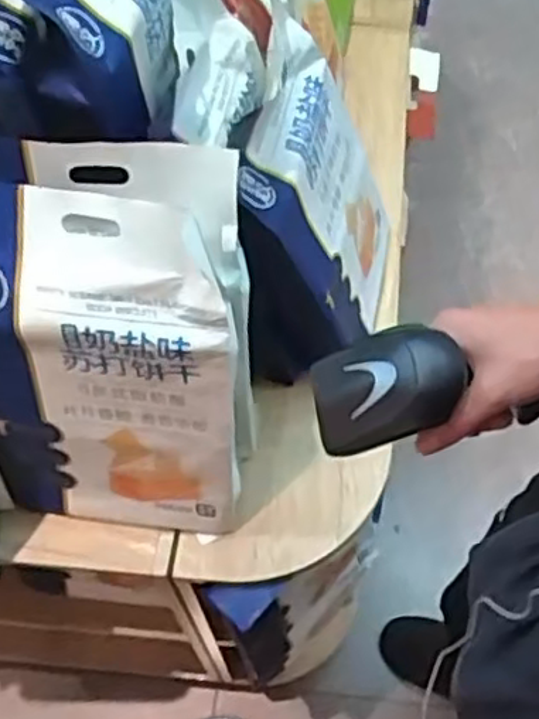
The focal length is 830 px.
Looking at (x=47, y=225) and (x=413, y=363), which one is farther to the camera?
(x=47, y=225)

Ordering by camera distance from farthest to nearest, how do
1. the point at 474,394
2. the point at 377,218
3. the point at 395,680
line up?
the point at 395,680 → the point at 377,218 → the point at 474,394

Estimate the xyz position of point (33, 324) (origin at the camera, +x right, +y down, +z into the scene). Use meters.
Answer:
(-0.172, -0.027, 0.630)

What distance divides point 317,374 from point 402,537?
1025 mm

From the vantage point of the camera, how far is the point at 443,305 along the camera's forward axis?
1861 mm

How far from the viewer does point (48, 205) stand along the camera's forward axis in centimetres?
60.6

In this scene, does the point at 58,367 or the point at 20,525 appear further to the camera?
the point at 20,525

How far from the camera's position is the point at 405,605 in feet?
4.677

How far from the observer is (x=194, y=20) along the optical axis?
71.2 centimetres

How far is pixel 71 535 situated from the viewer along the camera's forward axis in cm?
82.1

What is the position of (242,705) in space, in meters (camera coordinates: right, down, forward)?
(-0.039, 0.554, 1.390)

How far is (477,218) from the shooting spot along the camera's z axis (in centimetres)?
187.9

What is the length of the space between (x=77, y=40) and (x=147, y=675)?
1.087 m

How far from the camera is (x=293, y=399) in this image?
881 mm

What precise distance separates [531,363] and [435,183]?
1.452m

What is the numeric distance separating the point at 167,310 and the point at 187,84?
0.207 m

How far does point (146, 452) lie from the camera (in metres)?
0.736

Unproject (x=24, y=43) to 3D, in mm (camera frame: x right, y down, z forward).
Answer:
(-166, -216, 571)

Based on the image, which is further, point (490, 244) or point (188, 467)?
point (490, 244)

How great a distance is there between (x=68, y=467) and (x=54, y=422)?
6.5 centimetres

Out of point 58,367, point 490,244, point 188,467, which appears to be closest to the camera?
point 58,367

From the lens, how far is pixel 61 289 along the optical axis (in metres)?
0.616

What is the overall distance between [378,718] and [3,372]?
98.4 cm
